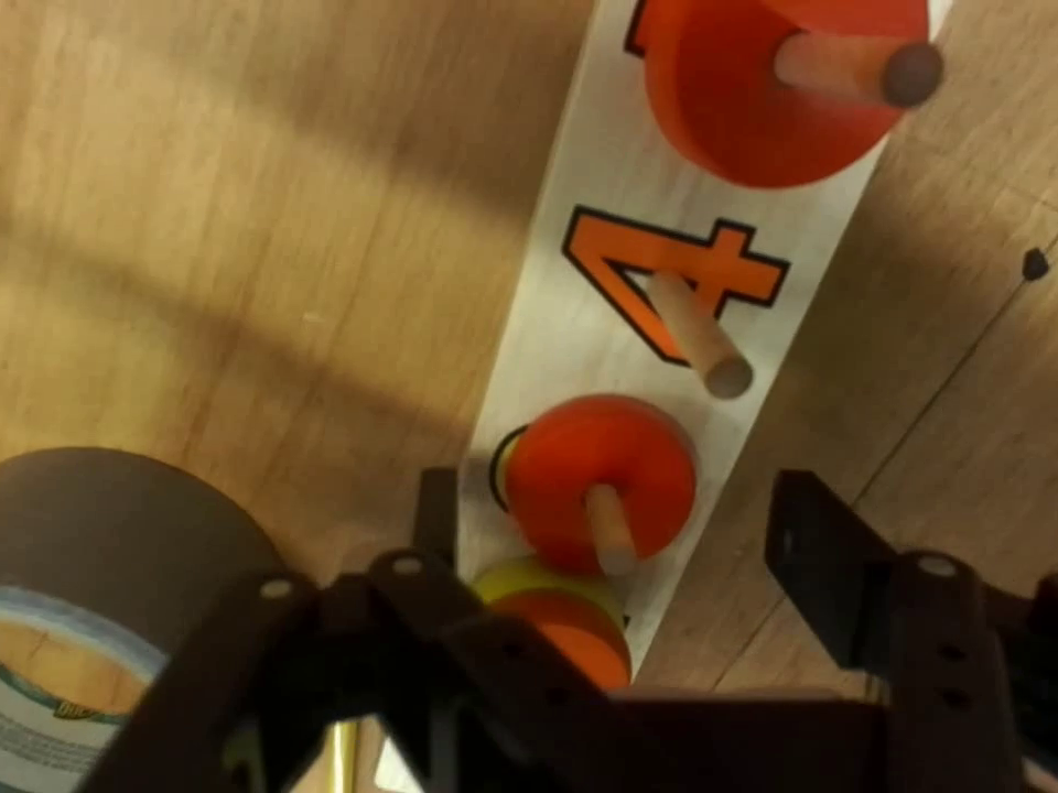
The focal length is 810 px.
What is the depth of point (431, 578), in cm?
11.8
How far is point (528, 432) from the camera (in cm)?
17.2
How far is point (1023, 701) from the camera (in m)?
0.115
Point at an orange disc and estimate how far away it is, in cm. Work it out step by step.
Location: (605, 442)
Edges: (510, 511), (690, 452)
Span in the image = √((690 − 510)² + (511 − 452)²) = 189 px
Actual span ≈ 4.0 cm
Depth = focal length × actual span / span in the image = 810 × 4.0 / 189 = 17.1 cm
